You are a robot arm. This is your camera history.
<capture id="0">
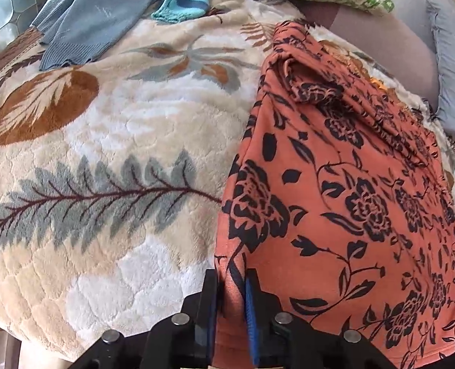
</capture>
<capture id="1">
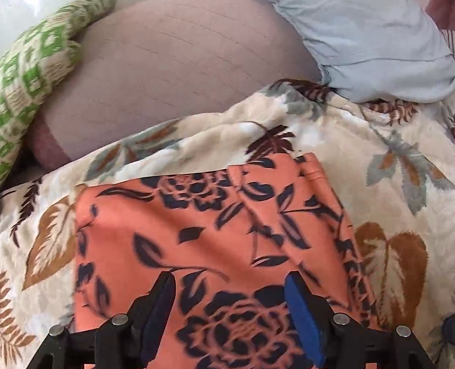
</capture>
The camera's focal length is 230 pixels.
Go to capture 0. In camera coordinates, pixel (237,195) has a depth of 14.5 cm.
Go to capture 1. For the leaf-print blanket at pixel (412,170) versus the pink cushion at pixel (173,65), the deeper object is the pink cushion.
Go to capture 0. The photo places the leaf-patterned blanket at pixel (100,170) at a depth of 15.0 cm.
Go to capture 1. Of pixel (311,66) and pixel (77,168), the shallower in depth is pixel (77,168).
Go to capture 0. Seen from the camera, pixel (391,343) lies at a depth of 13.5 cm.
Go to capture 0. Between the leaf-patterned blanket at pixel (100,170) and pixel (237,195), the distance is 10.3 cm.
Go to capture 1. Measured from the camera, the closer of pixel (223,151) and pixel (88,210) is pixel (88,210).
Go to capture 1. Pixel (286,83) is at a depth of 27.6 cm.
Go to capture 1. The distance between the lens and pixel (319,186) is 16.6 cm.
